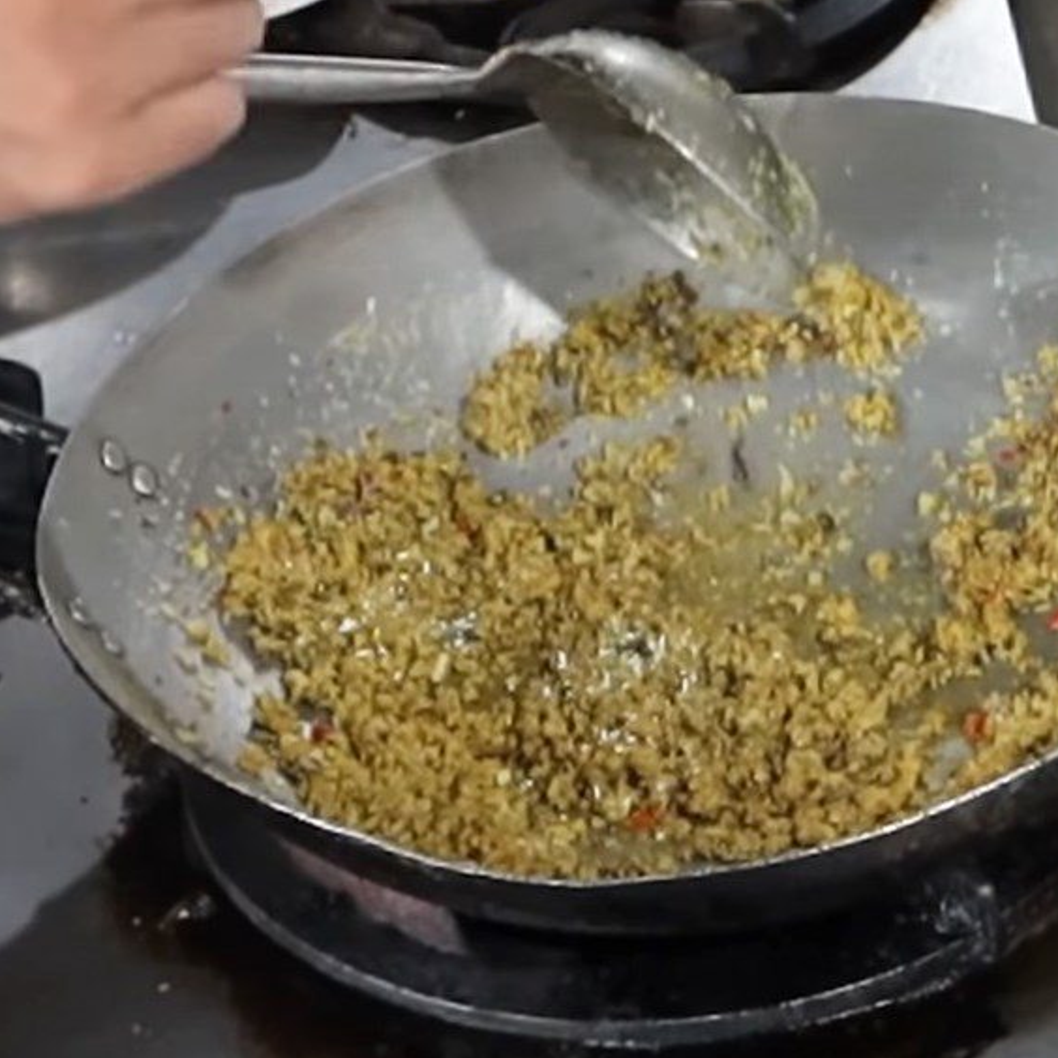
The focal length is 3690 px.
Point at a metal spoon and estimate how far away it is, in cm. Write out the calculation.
Position in the image: (616, 137)
Edges: (256, 59), (813, 211)
Size in the image = √((813 - 256)² + (211 - 59)²) = 577 px
True size ≈ 18.1 cm
Distance = focal length × true size / size in the image = 3690 × 18.1 / 577 = 115.8 cm
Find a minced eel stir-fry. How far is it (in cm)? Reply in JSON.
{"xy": [700, 601], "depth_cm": 113.5}
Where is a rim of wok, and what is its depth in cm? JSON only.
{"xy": [665, 880], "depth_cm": 94.3}
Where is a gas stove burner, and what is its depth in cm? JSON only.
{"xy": [651, 968], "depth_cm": 102.7}
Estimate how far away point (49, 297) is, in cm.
129.0
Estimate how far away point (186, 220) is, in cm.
132.0
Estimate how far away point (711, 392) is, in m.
1.198
